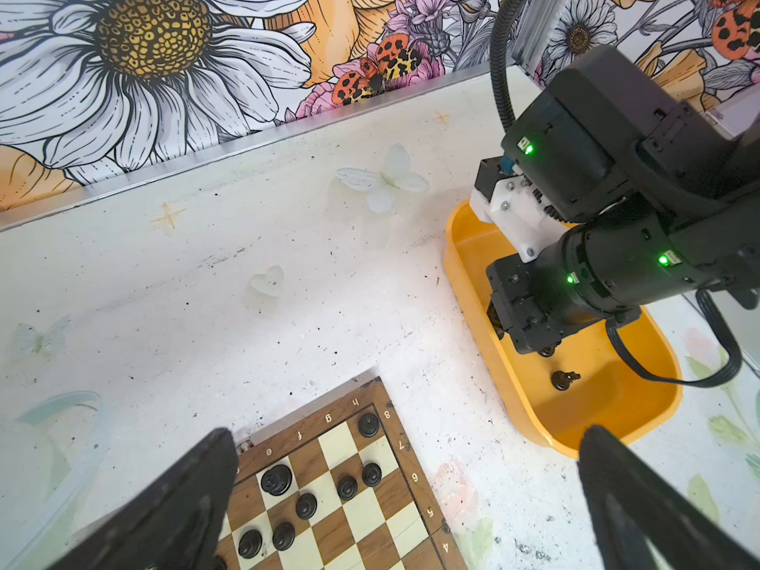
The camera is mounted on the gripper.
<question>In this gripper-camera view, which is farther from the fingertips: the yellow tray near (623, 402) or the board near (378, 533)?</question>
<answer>yellow tray</answer>
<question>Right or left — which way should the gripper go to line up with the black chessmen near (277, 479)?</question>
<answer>left</answer>
